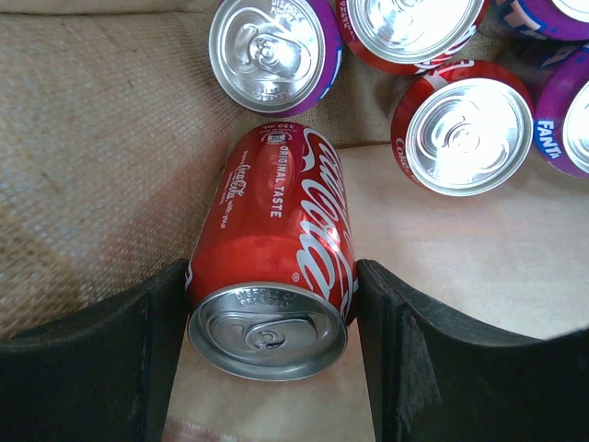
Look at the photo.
Input: The red Coca-Cola can — how wide is it in reality?
Output: Approx. 5.6 cm.
Input: I want to know how far the red Coca-Cola can is from the camera.
Output: Approx. 11.5 cm.
